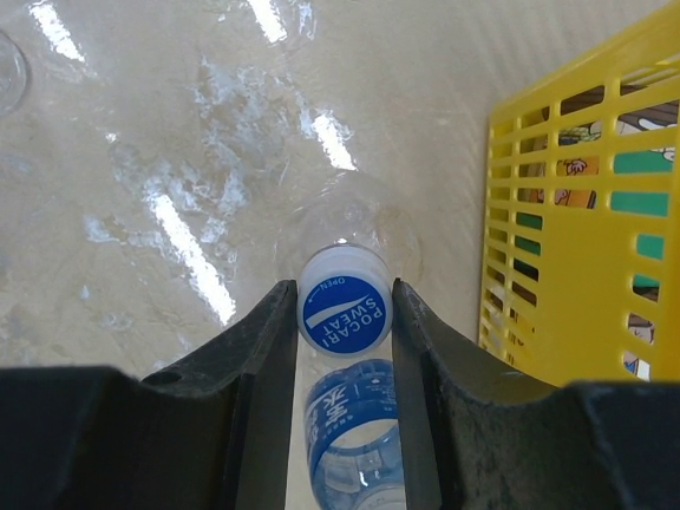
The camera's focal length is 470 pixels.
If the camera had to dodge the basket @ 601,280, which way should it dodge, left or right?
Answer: left
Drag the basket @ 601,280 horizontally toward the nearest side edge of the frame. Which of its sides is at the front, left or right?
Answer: right
